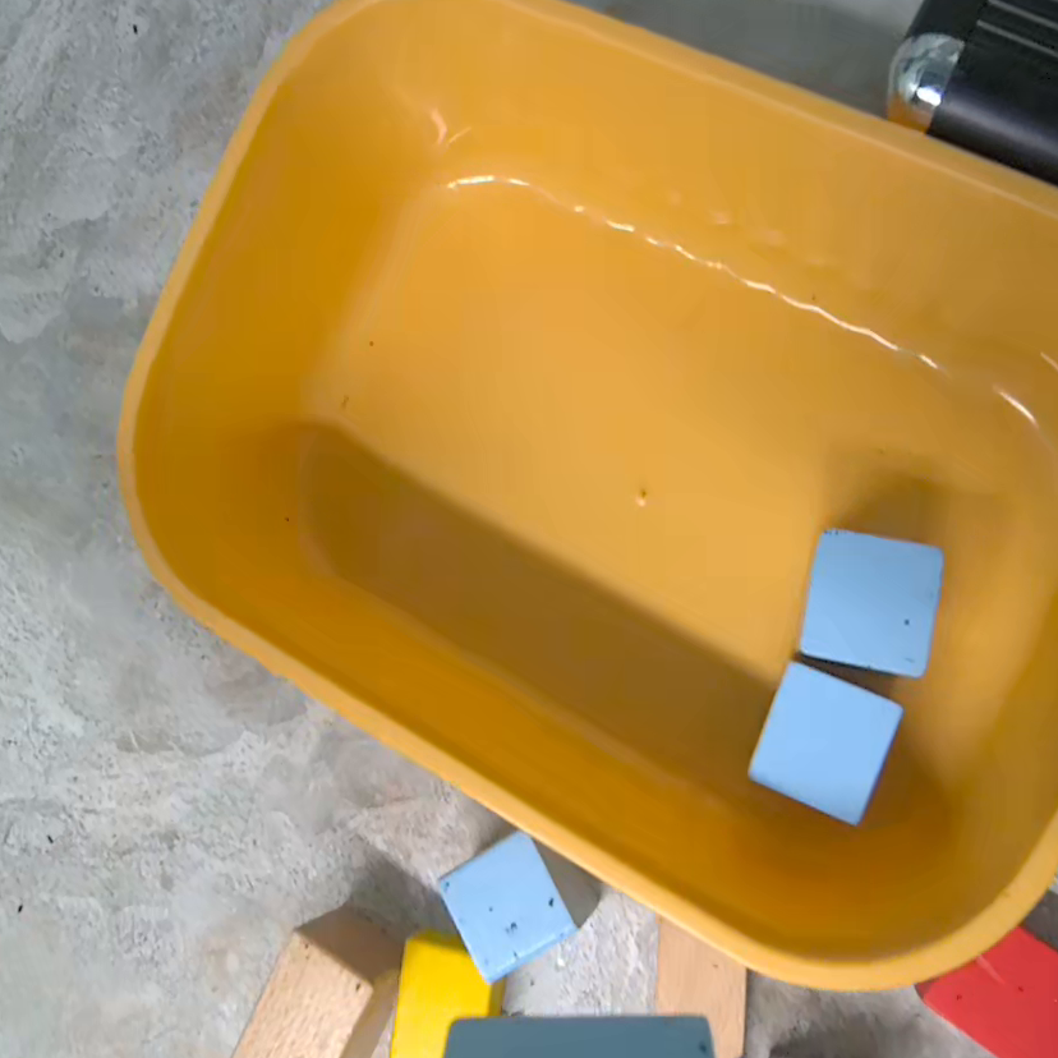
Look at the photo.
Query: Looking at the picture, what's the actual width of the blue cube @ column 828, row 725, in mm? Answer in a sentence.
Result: The blue cube @ column 828, row 725 measures 29 mm across.
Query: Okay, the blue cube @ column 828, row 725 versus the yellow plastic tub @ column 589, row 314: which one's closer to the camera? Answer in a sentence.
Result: Between the blue cube @ column 828, row 725 and the yellow plastic tub @ column 589, row 314, the one that comes first in depth is the blue cube.
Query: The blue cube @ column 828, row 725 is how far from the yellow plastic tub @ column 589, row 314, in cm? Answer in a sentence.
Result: A string stretched from the yellow plastic tub @ column 589, row 314 to the blue cube @ column 828, row 725 would measure 13.4 cm.
